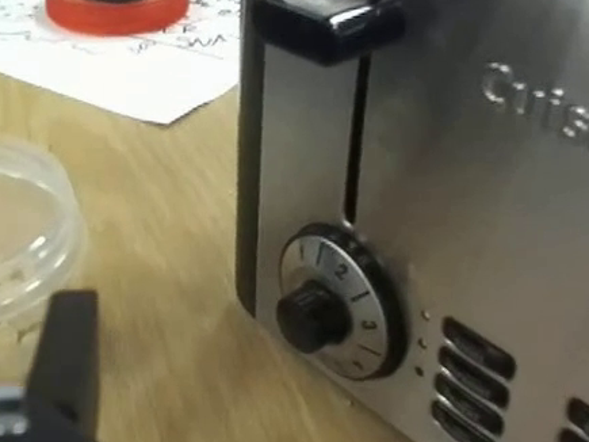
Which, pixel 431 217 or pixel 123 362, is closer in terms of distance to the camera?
pixel 431 217

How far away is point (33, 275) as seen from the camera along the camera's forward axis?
0.28 m

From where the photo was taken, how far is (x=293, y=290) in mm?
307

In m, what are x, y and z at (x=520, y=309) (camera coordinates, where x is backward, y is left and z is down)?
(-0.251, -0.055, 0.022)

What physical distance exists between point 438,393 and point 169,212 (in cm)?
17.1

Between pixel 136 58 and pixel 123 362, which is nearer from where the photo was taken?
pixel 123 362

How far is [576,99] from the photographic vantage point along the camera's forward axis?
22.1 cm

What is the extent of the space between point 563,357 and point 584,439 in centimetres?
2.2

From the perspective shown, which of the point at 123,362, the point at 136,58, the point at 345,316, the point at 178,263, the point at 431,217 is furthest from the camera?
the point at 136,58

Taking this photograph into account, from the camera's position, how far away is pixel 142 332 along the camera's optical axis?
1.159 ft

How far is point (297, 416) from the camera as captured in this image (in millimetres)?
324

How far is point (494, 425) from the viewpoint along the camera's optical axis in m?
0.27

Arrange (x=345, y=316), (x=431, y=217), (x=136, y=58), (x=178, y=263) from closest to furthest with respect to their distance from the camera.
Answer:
1. (x=431, y=217)
2. (x=345, y=316)
3. (x=178, y=263)
4. (x=136, y=58)

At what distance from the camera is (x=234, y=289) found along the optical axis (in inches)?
14.81

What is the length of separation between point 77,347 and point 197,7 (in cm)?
48.9

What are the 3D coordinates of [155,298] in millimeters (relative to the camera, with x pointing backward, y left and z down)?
(-370, 53, 29)

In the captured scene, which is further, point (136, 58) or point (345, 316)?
point (136, 58)

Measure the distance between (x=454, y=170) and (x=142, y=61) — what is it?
31.7 cm

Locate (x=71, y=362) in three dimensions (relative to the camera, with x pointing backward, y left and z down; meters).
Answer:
(-0.128, 0.029, 0.019)

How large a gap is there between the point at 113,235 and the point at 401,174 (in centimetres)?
17.1

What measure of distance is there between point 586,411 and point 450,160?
0.07 m

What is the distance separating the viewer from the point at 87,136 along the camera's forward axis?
468 millimetres

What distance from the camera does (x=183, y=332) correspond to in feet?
1.16
